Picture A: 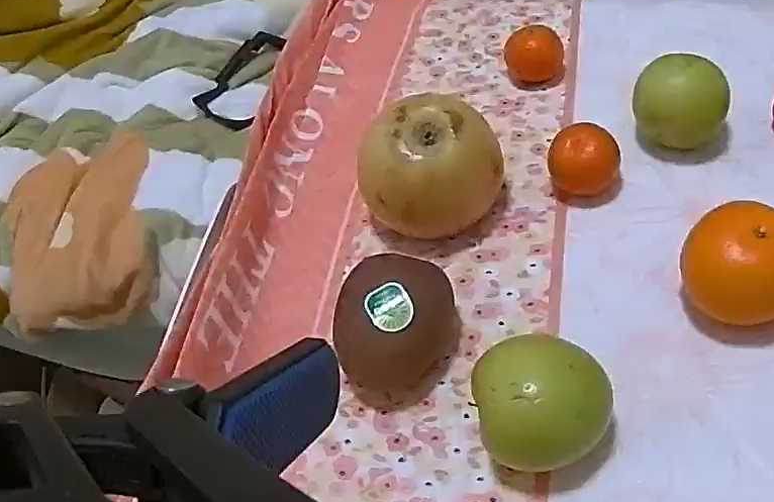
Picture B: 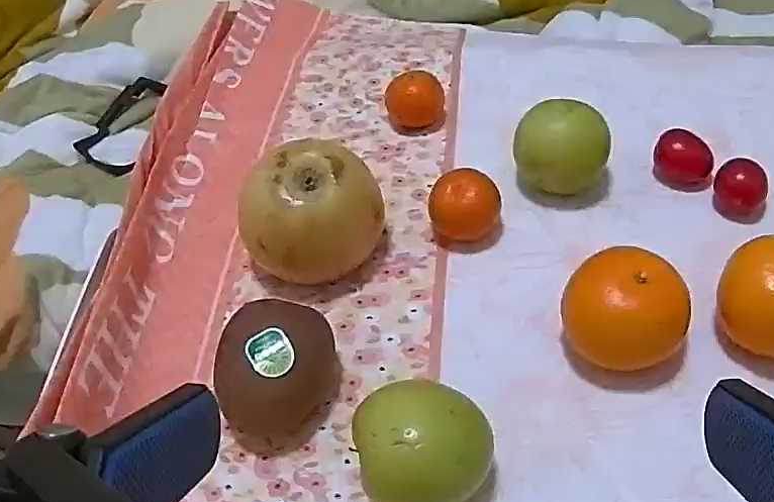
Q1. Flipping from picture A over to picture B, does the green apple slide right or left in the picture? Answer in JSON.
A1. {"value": "left"}

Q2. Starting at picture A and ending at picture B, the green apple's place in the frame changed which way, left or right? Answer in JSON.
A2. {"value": "left"}

